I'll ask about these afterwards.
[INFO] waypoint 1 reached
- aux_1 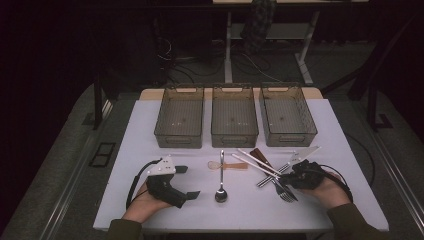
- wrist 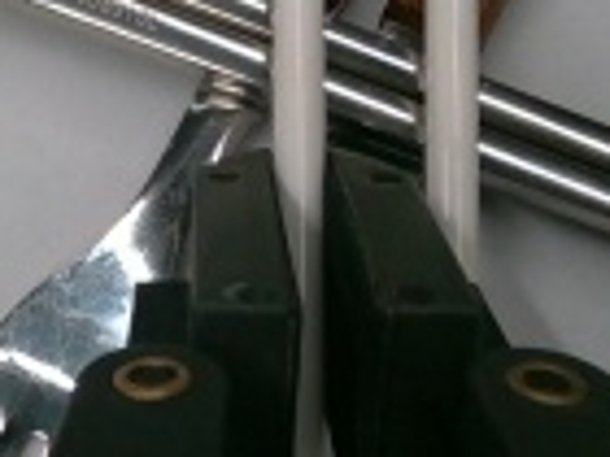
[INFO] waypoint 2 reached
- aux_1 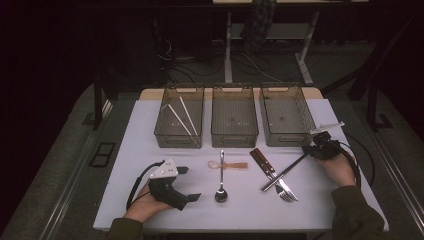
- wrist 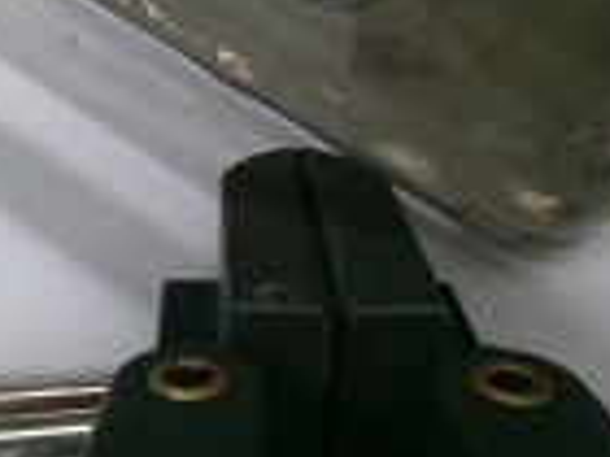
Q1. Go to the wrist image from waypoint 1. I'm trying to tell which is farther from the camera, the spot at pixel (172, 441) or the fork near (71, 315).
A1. the fork near (71, 315)

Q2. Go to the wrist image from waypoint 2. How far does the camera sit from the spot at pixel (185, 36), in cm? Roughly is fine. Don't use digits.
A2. eleven centimetres

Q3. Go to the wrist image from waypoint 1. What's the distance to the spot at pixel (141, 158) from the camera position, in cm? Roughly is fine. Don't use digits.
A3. twelve centimetres

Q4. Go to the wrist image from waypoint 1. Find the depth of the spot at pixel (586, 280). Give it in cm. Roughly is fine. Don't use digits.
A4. twelve centimetres

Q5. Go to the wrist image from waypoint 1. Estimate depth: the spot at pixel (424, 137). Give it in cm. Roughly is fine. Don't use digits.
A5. ten centimetres

